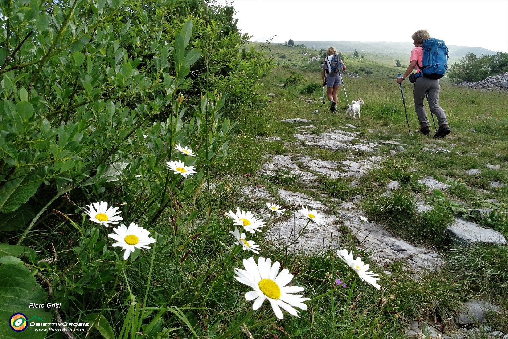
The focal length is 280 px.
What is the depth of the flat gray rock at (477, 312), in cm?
188.7
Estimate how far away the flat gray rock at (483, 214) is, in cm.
309.8
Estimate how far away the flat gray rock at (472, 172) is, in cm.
476.2
